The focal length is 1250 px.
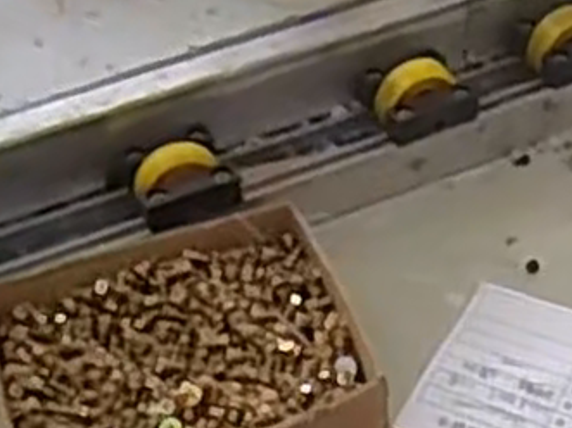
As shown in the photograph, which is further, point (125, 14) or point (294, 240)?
point (125, 14)

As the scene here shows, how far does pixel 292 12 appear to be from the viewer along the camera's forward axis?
0.720 metres

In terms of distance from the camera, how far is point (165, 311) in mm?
628

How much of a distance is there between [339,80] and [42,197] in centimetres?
18.0

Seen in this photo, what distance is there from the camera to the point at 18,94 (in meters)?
0.678

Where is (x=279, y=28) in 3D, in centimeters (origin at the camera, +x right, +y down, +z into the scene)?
(-0.4, -10.4, 71.1)

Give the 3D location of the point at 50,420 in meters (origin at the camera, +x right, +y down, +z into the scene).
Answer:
(-0.109, 0.096, 0.585)

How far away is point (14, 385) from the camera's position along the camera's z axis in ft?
1.957

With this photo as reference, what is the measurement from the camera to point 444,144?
713 mm

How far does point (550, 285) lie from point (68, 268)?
0.253 metres

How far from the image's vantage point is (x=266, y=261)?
2.103 feet

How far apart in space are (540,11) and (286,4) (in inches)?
5.98

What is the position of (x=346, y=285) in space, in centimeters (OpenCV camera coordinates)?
(3.2, 3.8, 65.9)

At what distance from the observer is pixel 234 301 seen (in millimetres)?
629

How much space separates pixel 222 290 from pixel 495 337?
14.0 centimetres

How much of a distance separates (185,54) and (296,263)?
0.453ft

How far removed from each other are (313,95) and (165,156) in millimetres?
99

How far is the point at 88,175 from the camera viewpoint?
2.232ft

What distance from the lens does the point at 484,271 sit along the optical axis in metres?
0.671

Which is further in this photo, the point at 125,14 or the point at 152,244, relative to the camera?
the point at 125,14
